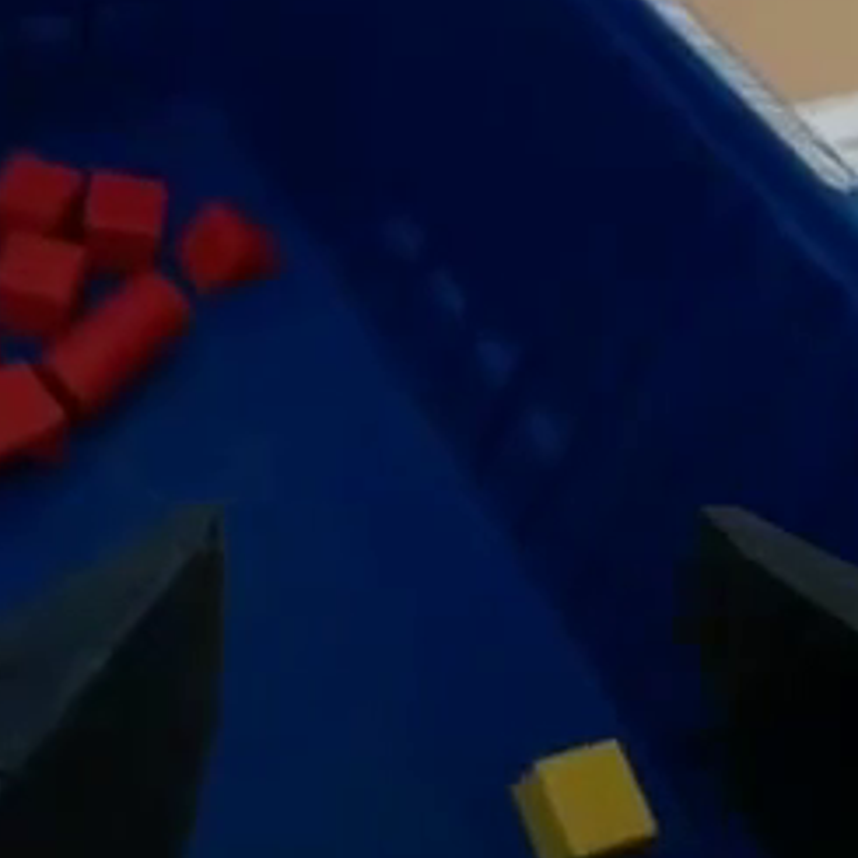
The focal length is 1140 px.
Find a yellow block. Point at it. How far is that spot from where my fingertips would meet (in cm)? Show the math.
Where the fingertips would meet: pixel (436, 544), depth ≈ 10.9 cm
Yellow block: pixel (583, 803), depth ≈ 35.3 cm
Ahead = object depth − fingertip depth = 35.3 − 10.9 = 24.4 cm
Right of the fingertips ≈ 7.0 cm
Down from the fingertips ≈ 12.3 cm
Total distance = √(ahead² + right² + down²) = √(24.4² + 7.0² + 12.3²) = 28.2 cm
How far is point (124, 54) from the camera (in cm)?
49.5
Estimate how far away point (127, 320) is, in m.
0.431
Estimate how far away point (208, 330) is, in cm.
46.5
